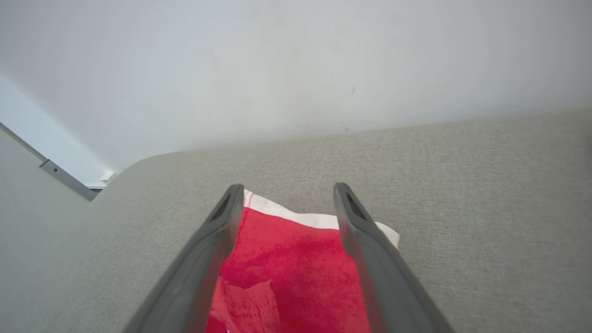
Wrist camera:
1. At what distance from the camera does the garment @ (286, 273) appear?
(A) 8.2 cm
(B) 33.2 cm
(C) 16.5 cm
C
2. At what distance from the camera does point (139, 296) appear?
(A) 25.4 cm
(B) 15.5 cm
(C) 9.4 cm
A
3. At what distance from the camera does point (197, 90) appear?
(A) 53.7 cm
(B) 96.4 cm
A
4. At what distance from the camera does point (315, 200) appear?
(A) 11.8 cm
(B) 25.8 cm
(C) 56.3 cm
B
5. At what distance from the camera does point (237, 69) appear?
(A) 91.9 cm
(B) 46.9 cm
B
6. At what distance from the camera does point (511, 316) appear?
(A) 13.4 cm
(B) 48.9 cm
(C) 93.3 cm
(D) 25.6 cm
A
